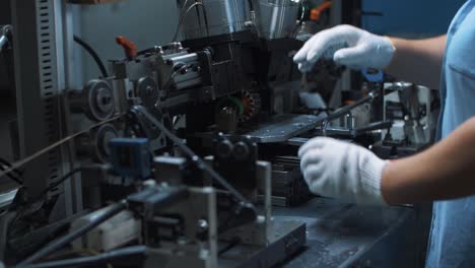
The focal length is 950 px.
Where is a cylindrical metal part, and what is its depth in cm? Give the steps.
Pixel: (93, 99)
Endpoints: (70, 101), (114, 99)
Size in pixels = sqrt((114 - 70)**2 + (101 - 99)**2) = 44 px
Physical size ~ 7.4 cm
Distance = focal length * physical size / size in pixels = 950 * 7.4 / 44 = 159.8 cm
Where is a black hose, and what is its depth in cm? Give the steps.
Pixel: (92, 55)
Endpoints: (76, 36), (108, 76)
Size in pixels = sqrt((108 - 76)**2 + (76 - 36)**2) = 51 px
Physical size ~ 10.6 cm
Distance = focal length * physical size / size in pixels = 950 * 10.6 / 51 = 197.5 cm
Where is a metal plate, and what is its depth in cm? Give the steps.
Pixel: (282, 128)
Endpoints: (244, 134), (319, 119)
Size in pixels = sqrt((319 - 244)**2 + (134 - 119)**2) = 76 px
Physical size ~ 15.5 cm
Distance = focal length * physical size / size in pixels = 950 * 15.5 / 76 = 193.8 cm
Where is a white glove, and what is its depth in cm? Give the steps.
Pixel: (346, 49)
Endpoints: (298, 51), (395, 49)
Size in pixels = sqrt((395 - 298)**2 + (51 - 49)**2) = 97 px
Physical size ~ 18.8 cm
Distance = focal length * physical size / size in pixels = 950 * 18.8 / 97 = 184.1 cm
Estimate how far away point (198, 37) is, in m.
1.930
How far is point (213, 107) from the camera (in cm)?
193.2
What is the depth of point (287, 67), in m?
2.050
